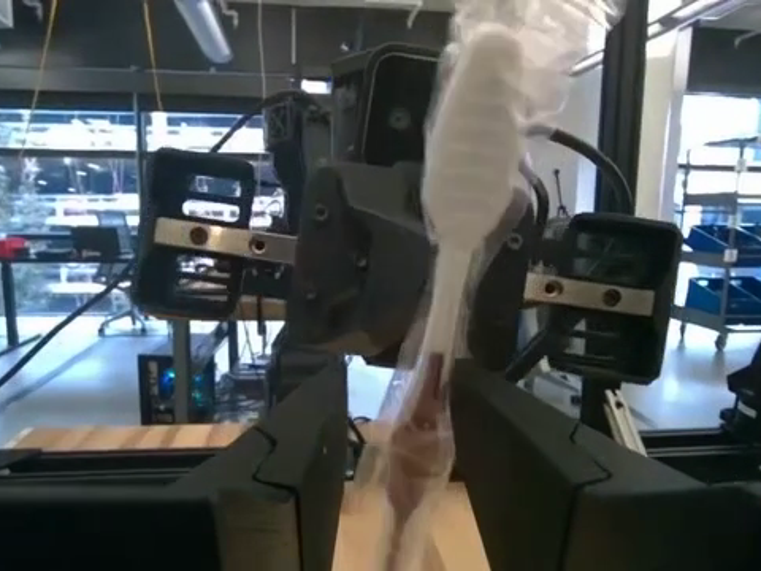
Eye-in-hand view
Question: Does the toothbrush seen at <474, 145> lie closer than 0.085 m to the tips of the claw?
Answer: Yes.

